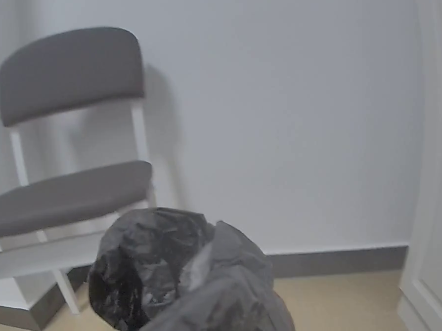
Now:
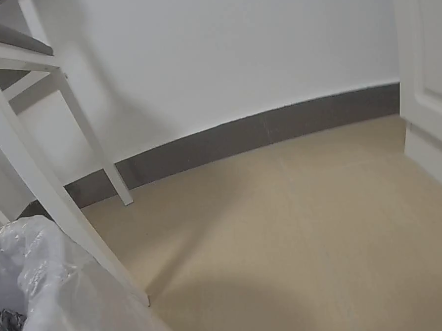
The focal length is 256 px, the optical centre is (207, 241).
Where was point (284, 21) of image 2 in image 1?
[331, 189]
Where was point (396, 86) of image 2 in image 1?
[404, 249]
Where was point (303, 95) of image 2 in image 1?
[330, 245]
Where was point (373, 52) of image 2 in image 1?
[392, 221]
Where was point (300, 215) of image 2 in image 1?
out of view
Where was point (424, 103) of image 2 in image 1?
[417, 287]
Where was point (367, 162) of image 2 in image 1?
[367, 315]
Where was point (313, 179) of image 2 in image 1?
[324, 322]
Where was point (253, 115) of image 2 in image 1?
[287, 253]
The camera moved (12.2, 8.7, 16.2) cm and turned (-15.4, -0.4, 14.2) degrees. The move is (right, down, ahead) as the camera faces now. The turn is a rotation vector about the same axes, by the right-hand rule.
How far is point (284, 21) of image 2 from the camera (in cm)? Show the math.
Match in image 1: (331, 189)
Lens distortion: too large to triangulate
Depth by eye ≈ 46.1 cm
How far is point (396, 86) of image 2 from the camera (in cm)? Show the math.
Match in image 1: (404, 249)
Lens distortion: too large to triangulate
Depth by eye ≈ 53.6 cm
